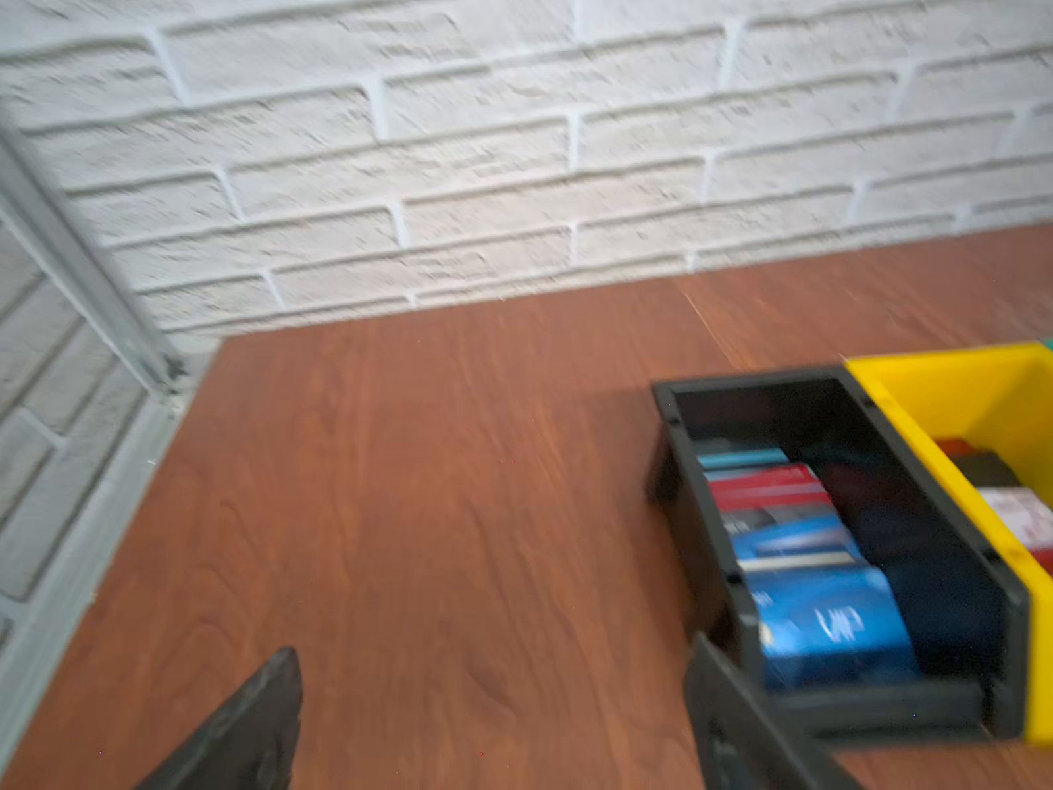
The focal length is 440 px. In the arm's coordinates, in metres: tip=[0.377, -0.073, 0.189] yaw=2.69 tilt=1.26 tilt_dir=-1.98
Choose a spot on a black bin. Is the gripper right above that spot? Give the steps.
Black bin: pixel (961, 596)
Going straight down, the gripper lands: below the image
Offset right in the image ≈ 0.207 m
Offset up in the image ≈ 0.056 m
Image right, in the arm's axes = (cos(yaw), sin(yaw)) = (cos(2.69), sin(2.69)) = (-0.900, 0.436)
Image up, in the arm's axes = (-sin(yaw), cos(yaw)) = (-0.436, -0.900)
Move = offset right × image right + offset up × image up = 0.207 × (-0.900, 0.436) + 0.056 × (-0.436, -0.900) = (-0.211, 0.040) m
Goal = tip + move = (0.377, -0.073) + (-0.211, 0.040) = (0.166, -0.033) m
Distance to move = √((-0.211)² + 0.040²) = 0.215 m
Lined up (within 0.02 m)? 0.215 ≥ 0.02, so no
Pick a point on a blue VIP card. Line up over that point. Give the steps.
Blue VIP card: pixel (833, 629)
Going straight down, the gripper lands: below the image
Offset right in the image ≈ 0.168 m
Offset up in the image ≈ 0.059 m
Image right, in the arm's axes = (cos(yaw), sin(yaw)) = (cos(2.69), sin(2.69)) = (-0.900, 0.436)
Image up, in the arm's axes = (-sin(yaw), cos(yaw)) = (-0.436, -0.900)
Move = offset right × image right + offset up × image up = 0.168 × (-0.900, 0.436) + 0.059 × (-0.436, -0.900) = (-0.177, 0.020) m
Goal = tip + move = (0.377, -0.073) + (-0.177, 0.020) = (0.200, -0.053) m
Distance to move = √((-0.177)² + 0.020²) = 0.178 m
Lined up before the move (within 0.02 m)? 0.178 ≥ 0.02, so no
